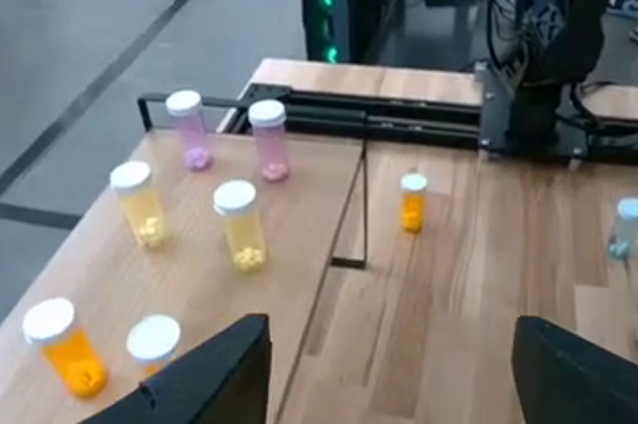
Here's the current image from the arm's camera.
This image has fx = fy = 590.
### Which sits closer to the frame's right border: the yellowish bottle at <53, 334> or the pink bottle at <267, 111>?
the pink bottle

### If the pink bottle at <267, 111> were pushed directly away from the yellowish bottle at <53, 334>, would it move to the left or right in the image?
right

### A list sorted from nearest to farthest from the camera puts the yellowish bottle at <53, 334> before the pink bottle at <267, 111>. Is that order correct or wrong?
correct

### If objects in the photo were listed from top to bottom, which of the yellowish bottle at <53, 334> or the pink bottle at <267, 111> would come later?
the yellowish bottle

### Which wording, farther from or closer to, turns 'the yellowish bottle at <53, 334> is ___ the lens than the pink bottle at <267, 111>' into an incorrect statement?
farther from

